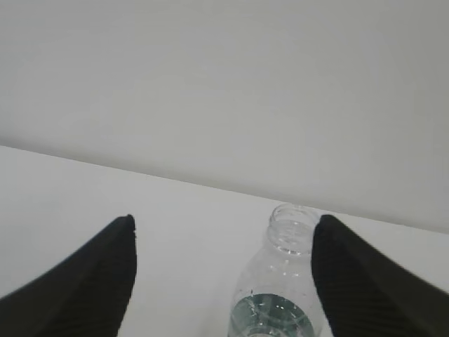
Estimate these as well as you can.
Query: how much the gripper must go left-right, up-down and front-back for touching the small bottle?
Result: 3 centimeters right, 9 centimeters down, 4 centimeters forward
